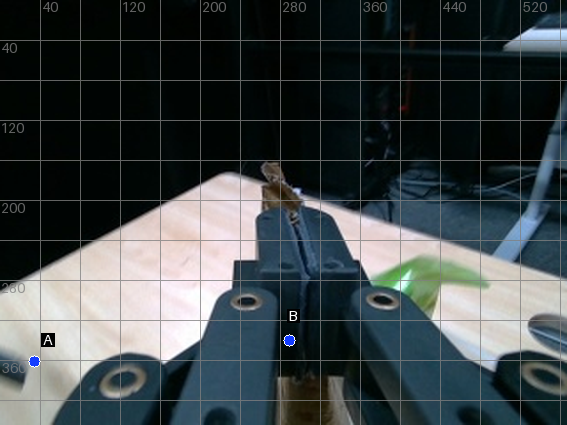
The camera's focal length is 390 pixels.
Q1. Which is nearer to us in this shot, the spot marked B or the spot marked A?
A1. The spot marked B, by the look of it.

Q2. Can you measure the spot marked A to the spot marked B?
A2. It comes to 41.8 centimeters.

